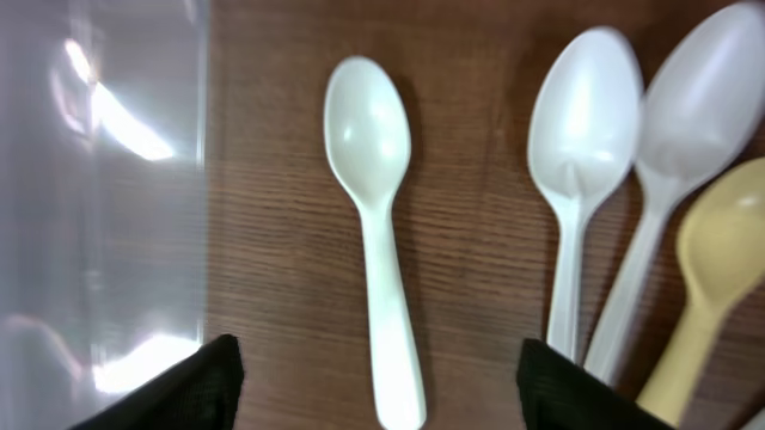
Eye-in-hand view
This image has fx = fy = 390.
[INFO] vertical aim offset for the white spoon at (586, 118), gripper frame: 4.3cm up.
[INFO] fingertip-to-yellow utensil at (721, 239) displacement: 13.2cm right, 0.0cm up and 6.0cm forward.
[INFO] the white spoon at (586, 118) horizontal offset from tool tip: 7.8cm right.
